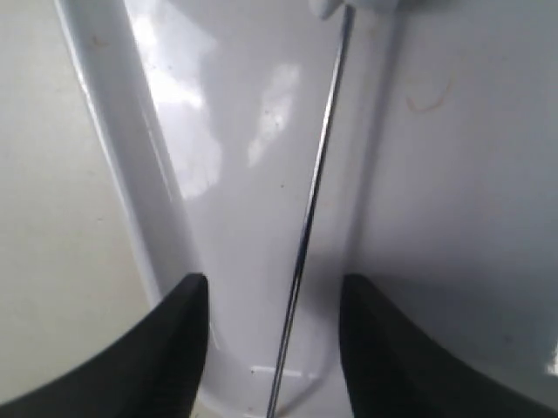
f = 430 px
left or right: the glossy white rectangular plastic tray seen at (206, 91) position relative to gripper in the image? Answer: Left
As seen in the frame, should the bare metal skewer seen at (275, 389) be carried up or down to reach the glossy white rectangular plastic tray seen at (206, 91)? Answer: Up
